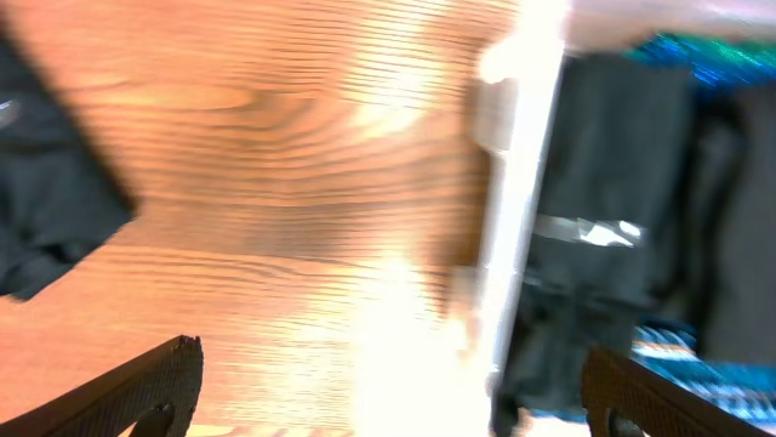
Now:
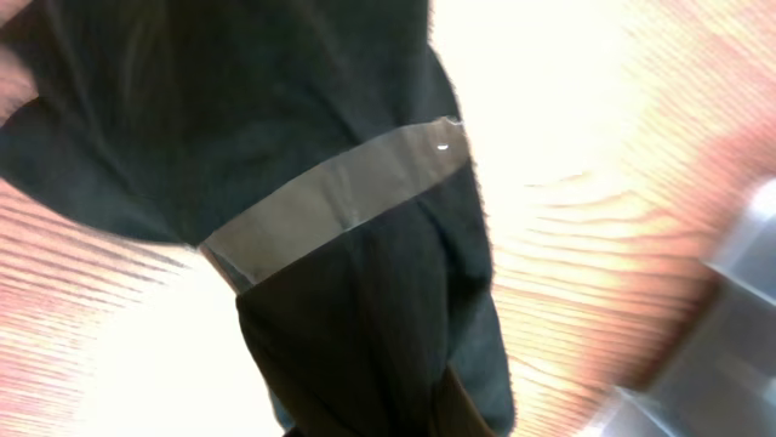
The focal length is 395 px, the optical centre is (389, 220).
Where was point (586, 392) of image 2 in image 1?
[429, 278]
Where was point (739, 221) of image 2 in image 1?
[483, 90]
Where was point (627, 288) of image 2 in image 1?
[414, 178]
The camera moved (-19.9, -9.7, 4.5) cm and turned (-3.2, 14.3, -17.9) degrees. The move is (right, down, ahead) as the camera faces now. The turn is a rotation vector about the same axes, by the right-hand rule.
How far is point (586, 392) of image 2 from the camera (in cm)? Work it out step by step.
Match in image 1: (429, 278)
Lens distortion: small
Without the rotation = (429, 278) rotated by (3.2, -14.3, 17.9) degrees = (315, 250)
Disparity in x = 315 − 586 = -271 px
Pixels from centre = 315 − 389 = -74 px
Depth = (focal length × move right − pixels from centre × move ahead) / disparity = (395 × (-19.9) − (-74) × 4.5) / (-271) = (-7860.5 − (-333)) / (-271) = -7527.5 / (-271) = 27.8 cm
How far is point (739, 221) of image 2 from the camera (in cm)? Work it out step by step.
Match in image 1: (483, 90)
Lens distortion: small
Without the rotation = (483, 90) rotated by (3.2, -14.3, 17.9) degrees = (423, 91)
Disparity in x = 423 − 739 = -316 px
Pixels from centre = 423 − 389 = 34 px
Depth = (focal length × move right − pixels from centre × move ahead) / disparity = (395 × (-19.9) − 34 × 4.5) / (-316) = (-7860.5 − 153) / (-316) = -8013.5 / (-316) = 25.4 cm
